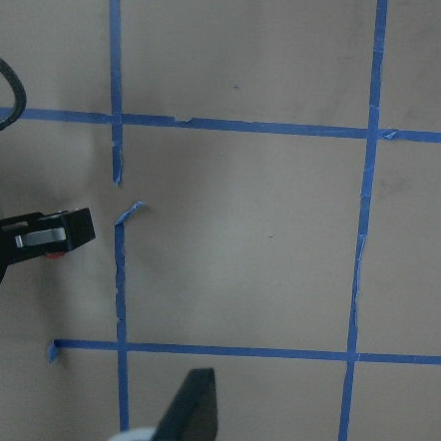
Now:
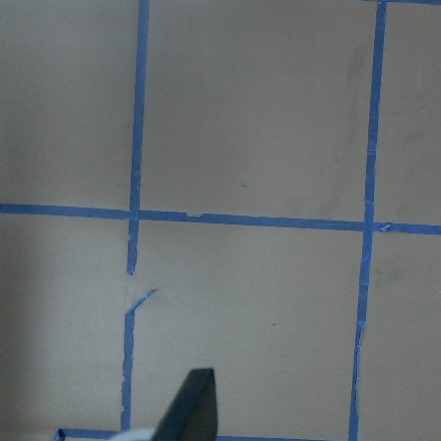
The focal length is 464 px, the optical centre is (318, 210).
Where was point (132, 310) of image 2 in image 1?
[121, 222]
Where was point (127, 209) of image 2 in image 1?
[109, 112]
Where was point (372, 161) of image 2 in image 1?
[378, 59]
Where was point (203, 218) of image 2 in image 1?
[192, 123]
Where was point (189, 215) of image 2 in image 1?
[176, 119]
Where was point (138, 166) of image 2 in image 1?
[117, 63]
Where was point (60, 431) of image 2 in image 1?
[56, 342]
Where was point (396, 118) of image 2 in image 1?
[407, 9]
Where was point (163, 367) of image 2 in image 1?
[156, 280]
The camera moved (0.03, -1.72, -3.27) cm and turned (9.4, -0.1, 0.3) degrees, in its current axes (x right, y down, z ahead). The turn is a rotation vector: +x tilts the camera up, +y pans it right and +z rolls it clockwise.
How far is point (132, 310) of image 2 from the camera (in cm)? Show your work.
Same point in image 1: (121, 222)
Lens distortion: small
With the camera's turn undone = (121, 222) rotated by (-9.4, 0.1, -0.3) degrees = (119, 300)
Shift in x = 119 − 132 = -13 px
Pixels from centre = 119 − 318 = -199 px
Depth = (focal length × move right − pixels from centre × move ahead) / shift = (464 × 0.03 − (-199) × (-3.27)) / (-13) = (13.92 − 650.73) / (-13) = -636.81 / (-13) = 49.0 cm
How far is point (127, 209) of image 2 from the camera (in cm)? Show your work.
Same point in image 1: (109, 112)
Lens distortion: small
With the camera's turn undone = (109, 112) rotated by (-9.4, 0.1, -0.3) degrees = (114, 191)
Shift in y = 191 − 209 = -18 px
Pixels from centre = 191 − 210 = -19 px
Depth = (focal length × move down − pixels from centre × move ahead) / shift = (464 × (-1.72) − (-19) × (-3.27)) / (-18) = (-798.08 − 62.13) / (-18) = -860.21 / (-18) = 47.8 cm
